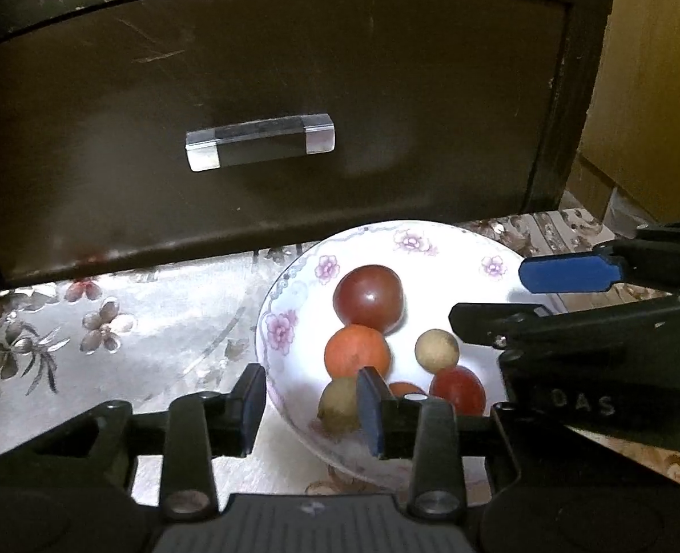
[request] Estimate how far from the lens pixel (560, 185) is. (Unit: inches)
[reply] ~13.6 inches
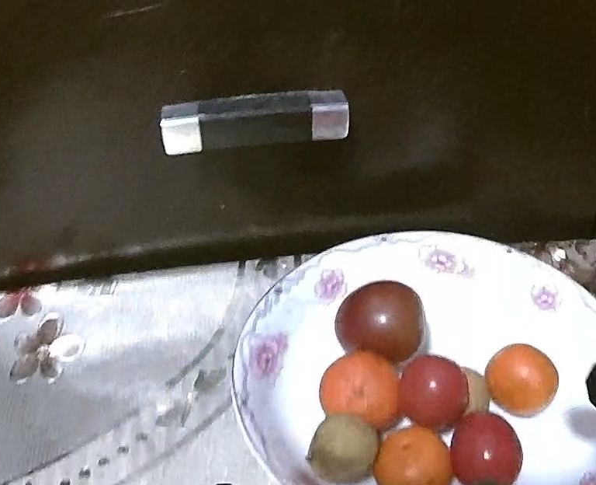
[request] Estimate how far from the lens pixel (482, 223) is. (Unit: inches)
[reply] ~13.6 inches
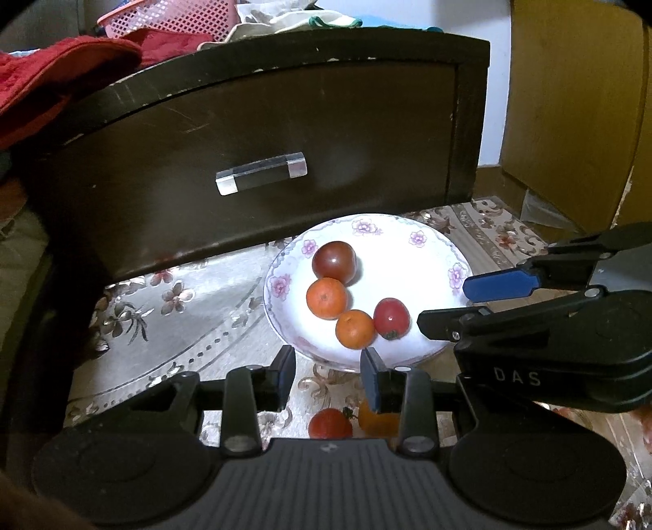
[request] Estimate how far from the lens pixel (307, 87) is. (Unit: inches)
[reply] ~9.5 inches
